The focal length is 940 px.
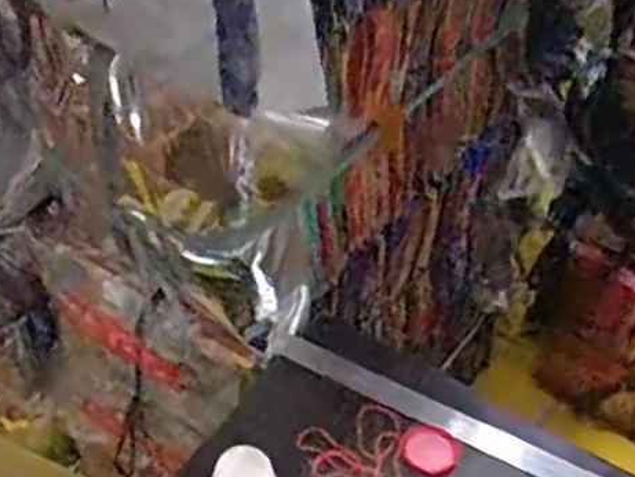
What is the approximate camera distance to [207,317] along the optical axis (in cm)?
102.0

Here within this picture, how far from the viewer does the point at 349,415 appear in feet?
3.277

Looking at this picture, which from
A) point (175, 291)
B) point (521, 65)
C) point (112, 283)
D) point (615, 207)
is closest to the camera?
point (175, 291)

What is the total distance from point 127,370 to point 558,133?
702 millimetres

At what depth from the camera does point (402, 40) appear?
1.041m

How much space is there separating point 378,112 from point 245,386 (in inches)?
13.29

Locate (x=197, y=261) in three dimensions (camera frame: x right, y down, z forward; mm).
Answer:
(-123, 23, 957)

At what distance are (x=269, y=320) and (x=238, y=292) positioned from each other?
4.8 centimetres

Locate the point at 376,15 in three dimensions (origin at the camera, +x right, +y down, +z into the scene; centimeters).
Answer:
(5.8, -22.1, 94.7)

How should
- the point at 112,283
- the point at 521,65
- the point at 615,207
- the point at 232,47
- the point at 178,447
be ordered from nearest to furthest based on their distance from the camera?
the point at 232,47 → the point at 112,283 → the point at 178,447 → the point at 521,65 → the point at 615,207

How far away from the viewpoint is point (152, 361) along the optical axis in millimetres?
1106

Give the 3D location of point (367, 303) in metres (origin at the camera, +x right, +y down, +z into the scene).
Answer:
(0.066, 0.089, 1.282)

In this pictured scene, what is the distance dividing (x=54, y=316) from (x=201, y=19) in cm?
66.3

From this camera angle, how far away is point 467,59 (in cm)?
119.7

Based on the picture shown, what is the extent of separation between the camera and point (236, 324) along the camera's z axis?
3.359 ft

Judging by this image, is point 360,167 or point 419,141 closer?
point 360,167

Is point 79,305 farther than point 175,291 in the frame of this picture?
Yes

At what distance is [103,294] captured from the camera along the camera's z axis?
1.131 metres

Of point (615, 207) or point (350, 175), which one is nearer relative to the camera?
point (350, 175)

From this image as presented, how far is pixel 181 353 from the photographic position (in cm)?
104.5

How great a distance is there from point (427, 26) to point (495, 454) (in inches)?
18.59

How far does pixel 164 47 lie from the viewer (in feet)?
2.514

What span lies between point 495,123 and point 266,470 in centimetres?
67.6
